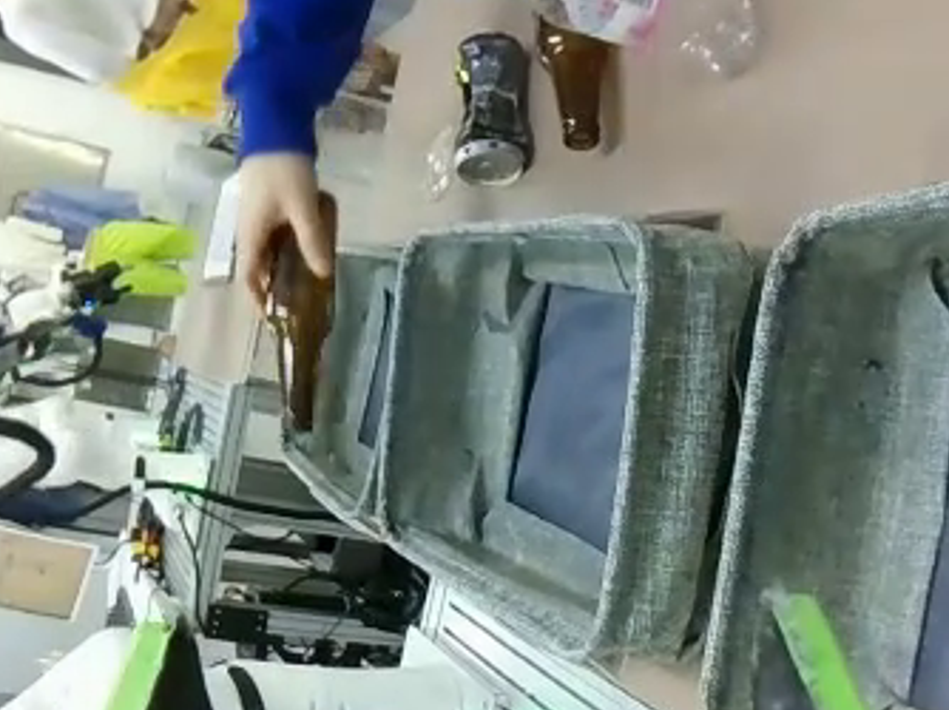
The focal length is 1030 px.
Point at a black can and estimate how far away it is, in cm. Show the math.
Position in the image: (495, 151)
Endpoints: (494, 32), (494, 186)
Size in pixels = 186 - 32 = 154 px
True size ≈ 13.2 cm
Distance from the camera = focal length × true size / size in pixels = 1030 × 13.2 / 154 = 88.3 cm
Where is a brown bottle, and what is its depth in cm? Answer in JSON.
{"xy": [578, 109], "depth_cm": 70.5}
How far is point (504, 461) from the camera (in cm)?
73.6
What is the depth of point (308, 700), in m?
1.004
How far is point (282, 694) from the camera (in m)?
1.009
